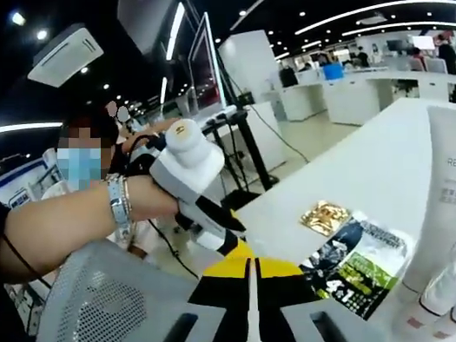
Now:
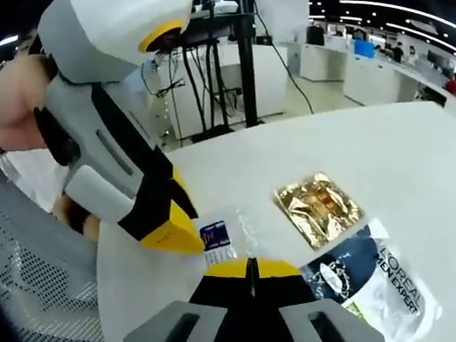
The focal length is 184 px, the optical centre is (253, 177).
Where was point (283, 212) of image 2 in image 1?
[307, 226]
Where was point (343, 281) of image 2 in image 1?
[346, 245]
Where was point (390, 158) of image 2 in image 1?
[363, 173]
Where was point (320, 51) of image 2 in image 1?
[298, 90]
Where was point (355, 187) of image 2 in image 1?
[342, 200]
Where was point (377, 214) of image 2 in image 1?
[359, 208]
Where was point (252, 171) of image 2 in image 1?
[283, 213]
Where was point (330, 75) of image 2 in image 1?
[314, 108]
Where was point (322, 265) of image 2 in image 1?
[333, 241]
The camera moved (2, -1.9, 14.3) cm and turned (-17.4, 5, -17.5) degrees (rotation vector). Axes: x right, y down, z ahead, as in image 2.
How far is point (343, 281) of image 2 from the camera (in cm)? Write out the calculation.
Match in image 1: (346, 245)
Lens distortion: too large to triangulate
Depth ≈ 10.1 cm
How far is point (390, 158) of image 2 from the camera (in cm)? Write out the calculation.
Match in image 1: (363, 173)
Lens distortion: too large to triangulate
Depth ≈ 19.8 cm
